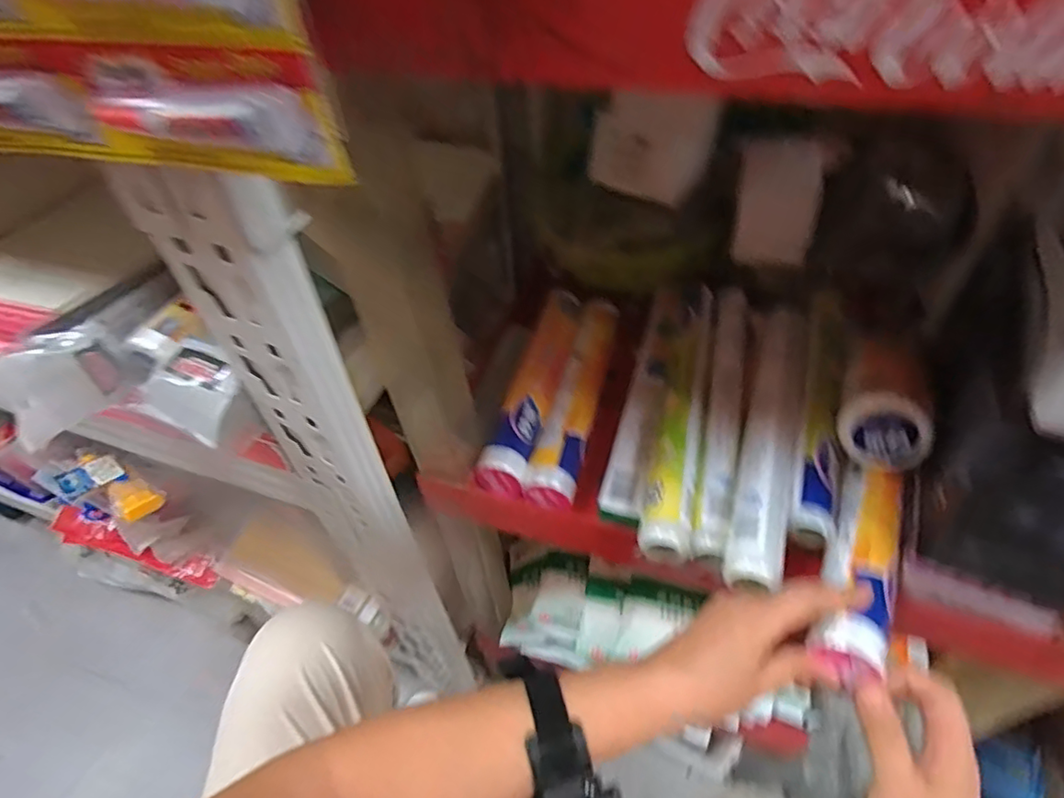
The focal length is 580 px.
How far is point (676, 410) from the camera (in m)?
0.501
